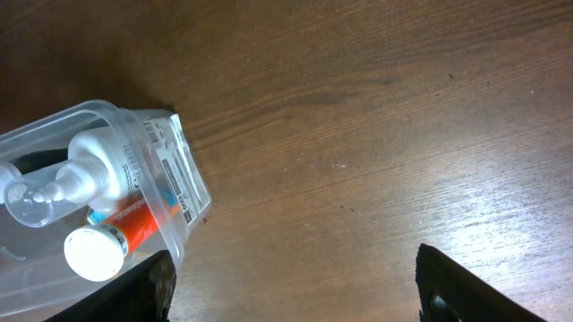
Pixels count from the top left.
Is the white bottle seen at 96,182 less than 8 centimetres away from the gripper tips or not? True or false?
false
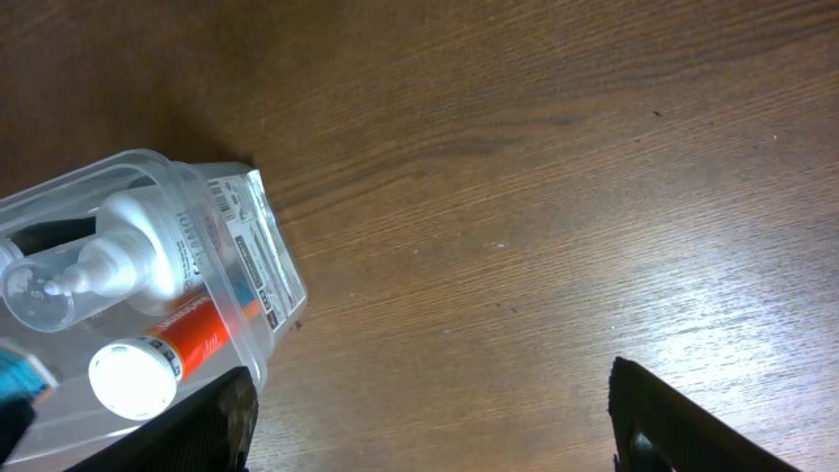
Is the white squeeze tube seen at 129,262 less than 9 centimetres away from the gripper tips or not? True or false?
false
